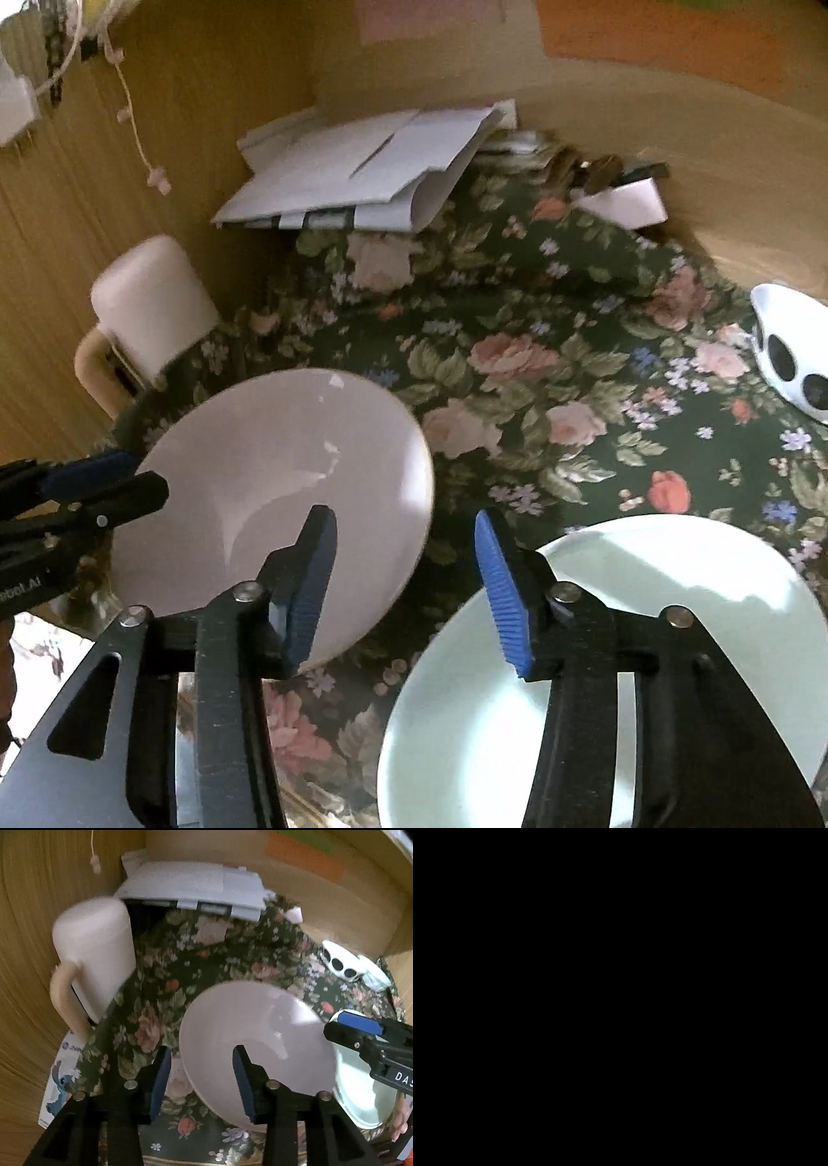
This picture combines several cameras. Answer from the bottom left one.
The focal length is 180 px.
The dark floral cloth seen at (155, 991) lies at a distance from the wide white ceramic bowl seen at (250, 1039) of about 6 inches.
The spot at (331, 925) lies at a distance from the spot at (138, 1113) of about 22 inches.
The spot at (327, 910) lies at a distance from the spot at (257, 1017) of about 15 inches.
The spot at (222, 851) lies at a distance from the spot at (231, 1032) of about 14 inches.
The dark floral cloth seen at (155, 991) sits 10 inches from the camera.
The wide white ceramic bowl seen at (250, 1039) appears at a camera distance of 8 inches.
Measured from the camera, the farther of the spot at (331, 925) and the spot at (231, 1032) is the spot at (331, 925).
